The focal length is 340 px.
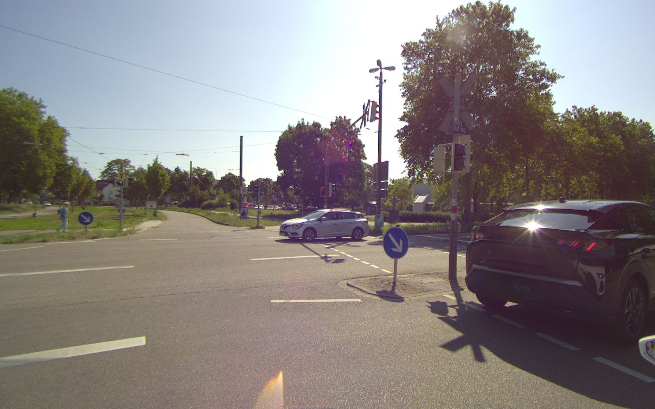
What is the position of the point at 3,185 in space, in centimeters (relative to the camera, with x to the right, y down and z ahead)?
(-5549, -345, 5701)

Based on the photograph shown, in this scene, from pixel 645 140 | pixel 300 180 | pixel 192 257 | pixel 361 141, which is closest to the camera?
pixel 192 257

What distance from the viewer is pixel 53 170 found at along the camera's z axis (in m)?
36.6

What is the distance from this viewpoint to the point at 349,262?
28.2ft

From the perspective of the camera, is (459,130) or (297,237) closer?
(459,130)

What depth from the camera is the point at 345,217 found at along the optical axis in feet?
52.8

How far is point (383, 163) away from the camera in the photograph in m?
24.0

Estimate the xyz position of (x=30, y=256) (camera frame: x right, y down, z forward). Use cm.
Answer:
(-768, 122, 863)

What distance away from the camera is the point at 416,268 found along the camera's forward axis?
26.1 feet

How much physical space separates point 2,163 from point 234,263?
217ft

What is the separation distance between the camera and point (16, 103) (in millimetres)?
44058

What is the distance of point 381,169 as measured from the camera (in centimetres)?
2446

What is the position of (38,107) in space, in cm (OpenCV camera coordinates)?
(-4111, -1346, 4742)

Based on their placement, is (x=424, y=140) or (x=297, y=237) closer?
(x=297, y=237)

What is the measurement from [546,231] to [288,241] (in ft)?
36.0

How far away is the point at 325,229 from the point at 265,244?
3945mm

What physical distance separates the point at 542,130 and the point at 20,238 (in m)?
31.8

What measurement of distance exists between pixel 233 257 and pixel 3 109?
6024 centimetres

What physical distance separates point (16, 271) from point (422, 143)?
25292mm

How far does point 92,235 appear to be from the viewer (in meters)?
13.8

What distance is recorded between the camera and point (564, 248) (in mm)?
3364

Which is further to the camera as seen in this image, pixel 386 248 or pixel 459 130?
pixel 459 130

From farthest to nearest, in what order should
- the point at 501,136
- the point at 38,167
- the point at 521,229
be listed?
the point at 38,167 → the point at 501,136 → the point at 521,229
